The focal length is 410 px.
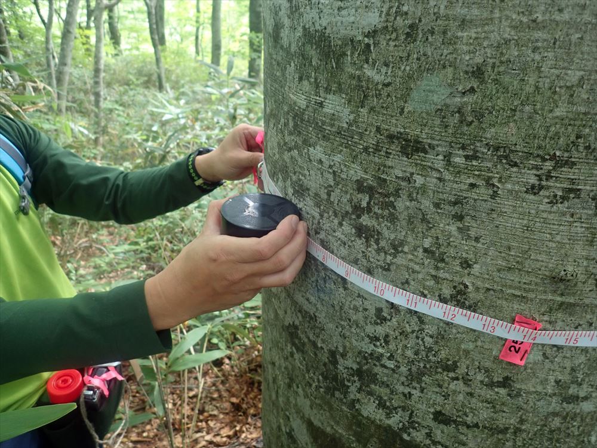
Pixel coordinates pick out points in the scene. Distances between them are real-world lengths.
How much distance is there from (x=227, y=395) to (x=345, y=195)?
1.96m

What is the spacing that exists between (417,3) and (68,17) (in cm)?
592

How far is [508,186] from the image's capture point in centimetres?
58

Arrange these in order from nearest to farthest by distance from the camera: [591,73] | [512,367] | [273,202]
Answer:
1. [591,73]
2. [512,367]
3. [273,202]

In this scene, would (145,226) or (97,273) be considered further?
(145,226)

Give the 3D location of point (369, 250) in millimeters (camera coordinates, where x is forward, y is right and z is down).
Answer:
(721, 125, 47)

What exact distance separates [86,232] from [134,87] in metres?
7.28

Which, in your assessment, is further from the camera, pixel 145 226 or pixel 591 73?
pixel 145 226

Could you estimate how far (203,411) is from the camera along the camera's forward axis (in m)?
2.27

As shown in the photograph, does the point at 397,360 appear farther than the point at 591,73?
Yes

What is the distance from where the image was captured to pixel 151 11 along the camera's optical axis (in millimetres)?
8594

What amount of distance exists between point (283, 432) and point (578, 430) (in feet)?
2.26

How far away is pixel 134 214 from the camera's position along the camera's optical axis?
1811 millimetres

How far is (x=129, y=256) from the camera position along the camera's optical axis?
3.37 metres

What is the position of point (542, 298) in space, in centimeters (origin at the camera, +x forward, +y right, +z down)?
(62, 37, 11)

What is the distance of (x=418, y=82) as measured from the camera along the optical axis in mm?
590

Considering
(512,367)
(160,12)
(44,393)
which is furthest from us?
(160,12)

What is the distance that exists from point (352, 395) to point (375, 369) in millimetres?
100

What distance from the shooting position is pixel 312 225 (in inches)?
32.5

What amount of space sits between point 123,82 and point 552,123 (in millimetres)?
11748

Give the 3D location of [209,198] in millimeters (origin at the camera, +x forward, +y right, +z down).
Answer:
(3506, -763, -217)

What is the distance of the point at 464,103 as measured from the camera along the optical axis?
1.85ft

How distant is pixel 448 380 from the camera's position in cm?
72
